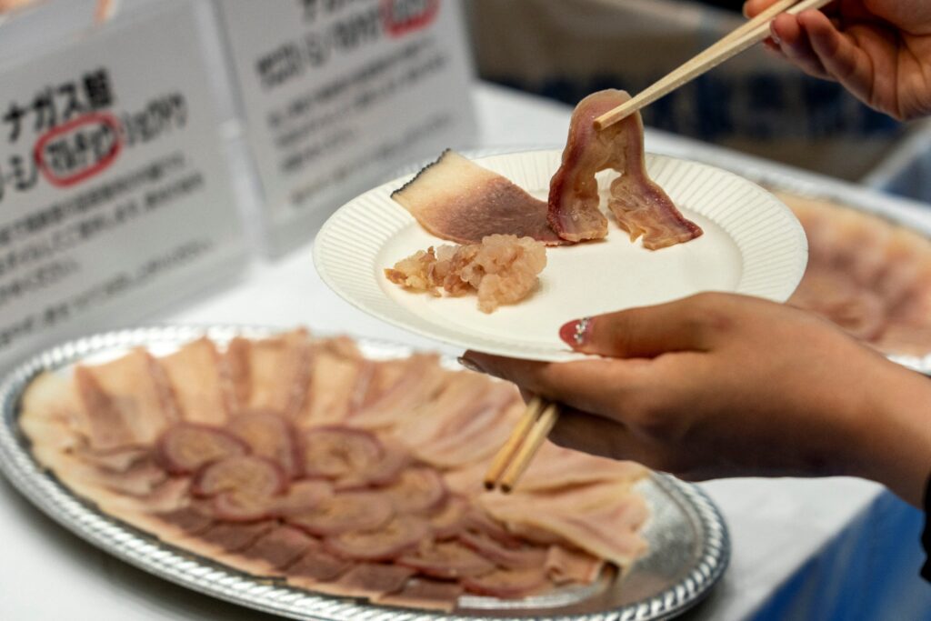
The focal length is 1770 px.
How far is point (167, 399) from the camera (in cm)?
90.2
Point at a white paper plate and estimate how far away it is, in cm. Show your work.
Pixel: (578, 270)
Edges: (321, 277), (805, 240)
Apparent size = √((805 − 321)² + (277 − 240)²) = 485 px
Real size ≈ 17.8 cm
Depth = focal length × real size ÷ apparent size = 1770 × 17.8 ÷ 485 = 65.0 cm
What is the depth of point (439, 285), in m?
0.64
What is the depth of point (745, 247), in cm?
65.0
